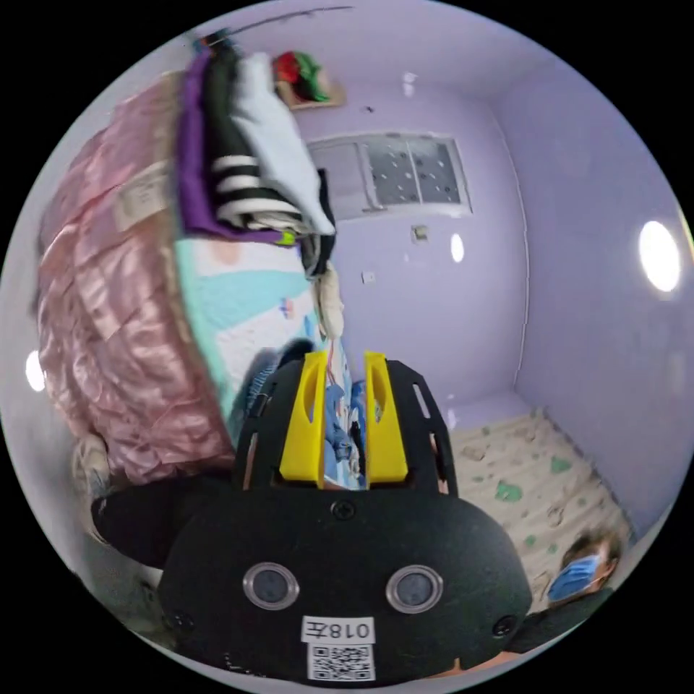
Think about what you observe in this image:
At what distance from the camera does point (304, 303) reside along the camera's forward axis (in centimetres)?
77.9

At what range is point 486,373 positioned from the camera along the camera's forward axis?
2.74 m

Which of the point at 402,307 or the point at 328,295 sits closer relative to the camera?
the point at 328,295

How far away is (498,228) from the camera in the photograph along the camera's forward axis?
76.12 inches

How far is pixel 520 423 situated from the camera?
2.10 metres

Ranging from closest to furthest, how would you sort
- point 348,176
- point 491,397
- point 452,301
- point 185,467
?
point 185,467 → point 348,176 → point 452,301 → point 491,397

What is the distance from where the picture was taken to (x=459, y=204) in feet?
6.10

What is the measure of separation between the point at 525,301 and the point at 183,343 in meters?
3.63

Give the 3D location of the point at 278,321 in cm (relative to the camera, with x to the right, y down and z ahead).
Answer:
(-15.8, -7.3, 43.3)

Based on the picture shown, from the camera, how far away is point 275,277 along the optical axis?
0.43 metres

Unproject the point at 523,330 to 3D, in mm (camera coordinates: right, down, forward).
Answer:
(2713, -373, 2477)

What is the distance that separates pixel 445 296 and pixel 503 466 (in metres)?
2.14

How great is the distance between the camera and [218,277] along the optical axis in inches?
9.55

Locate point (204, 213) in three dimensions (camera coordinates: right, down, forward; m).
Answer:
(-0.175, -0.169, 0.172)

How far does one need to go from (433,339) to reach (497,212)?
198.1 cm

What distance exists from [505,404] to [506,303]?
1.59m

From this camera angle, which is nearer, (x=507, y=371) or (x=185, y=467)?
(x=185, y=467)

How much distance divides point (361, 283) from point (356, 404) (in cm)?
135.1

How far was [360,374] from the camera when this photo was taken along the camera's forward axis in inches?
105.39

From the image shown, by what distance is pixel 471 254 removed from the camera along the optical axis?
6.860ft

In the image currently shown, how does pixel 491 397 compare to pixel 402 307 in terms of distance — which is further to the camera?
pixel 491 397

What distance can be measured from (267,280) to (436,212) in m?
2.46

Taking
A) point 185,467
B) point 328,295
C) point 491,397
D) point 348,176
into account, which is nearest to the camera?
point 185,467
